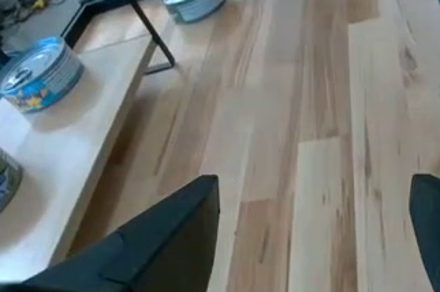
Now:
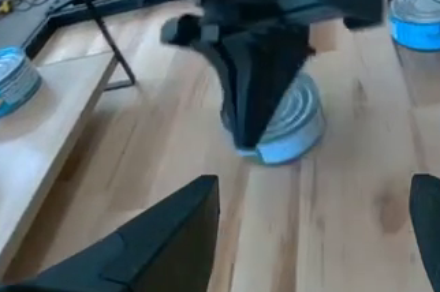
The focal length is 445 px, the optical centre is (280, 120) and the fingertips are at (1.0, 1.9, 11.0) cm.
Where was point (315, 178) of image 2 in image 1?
[368, 149]
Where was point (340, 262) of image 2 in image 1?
[402, 234]
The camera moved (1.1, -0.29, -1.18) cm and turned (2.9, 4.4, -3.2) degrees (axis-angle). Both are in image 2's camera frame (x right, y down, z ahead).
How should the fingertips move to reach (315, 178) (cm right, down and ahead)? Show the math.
Same point in image 1: (368, 149)
Lens distortion: small
With the camera's turn undone = (368, 149) rotated by (-2.9, -4.4, 3.2) degrees = (331, 175)
Shift in x = 331 - 315 = 16 px
Pixels from centre = 331 - 280 = 51 px
Depth = (focal length * move right - pixels from centre * move ahead) / shift = (445 * 1.1 - 51 * (-1.18)) / 16 = (489.5 - (-60.18)) / 16 = 549.68 / 16 = 34.4 cm
Right of the camera = (x - centre x) * depth / focal length = (315 - 280) * 34.4 / 445 = 2.7 cm
Down from the camera = (y - centre y) * depth / focal length = (178 - 120) * 34.4 / 445 = 4.5 cm
From the fingertips = (right, down, depth) - fingertips = (2.7, 4.5, 34.4) - (1.0, 1.9, 11.0) = (1.7, 2.6, 23.4) cm
If I closed now, would that point be between the fingertips? no
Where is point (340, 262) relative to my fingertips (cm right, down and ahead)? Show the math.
Same point in image 1: (402, 234)
Lens distortion: small
With the camera's turn undone = (402, 234) rotated by (-2.9, -4.4, 3.2) degrees = (360, 262)
Shift in x = 360 - 340 = 20 px
Pixels from centre = 360 - 280 = 80 px
Depth = (focal length * move right - pixels from centre * move ahead) / shift = (445 * 1.1 - 80 * (-1.18)) / 20 = (489.5 - (-94.4)) / 20 = 583.9 / 20 = 29.2 cm
Right of the camera = (x - centre x) * depth / focal length = (340 - 280) * 29.2 / 445 = 3.9 cm
Down from the camera = (y - centre y) * depth / focal length = (262 - 120) * 29.2 / 445 = 9.3 cm
From the fingertips = (right, down, depth) - fingertips = (3.9, 9.3, 29.2) - (1.0, 1.9, 11.0) = (2.9, 7.4, 18.2) cm
If I closed now, would that point be between the fingertips? no
